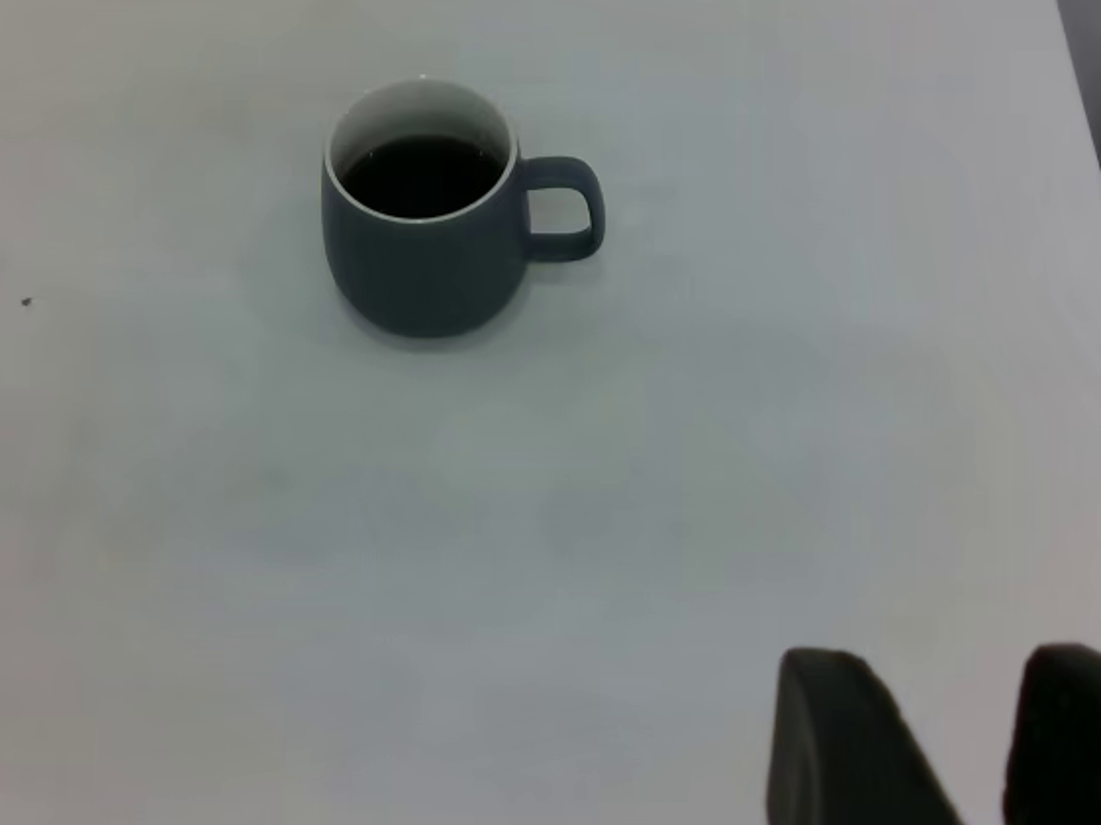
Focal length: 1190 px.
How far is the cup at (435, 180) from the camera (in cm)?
53.7
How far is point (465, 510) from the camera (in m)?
0.527
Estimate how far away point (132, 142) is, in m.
0.627
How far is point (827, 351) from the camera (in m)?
0.574
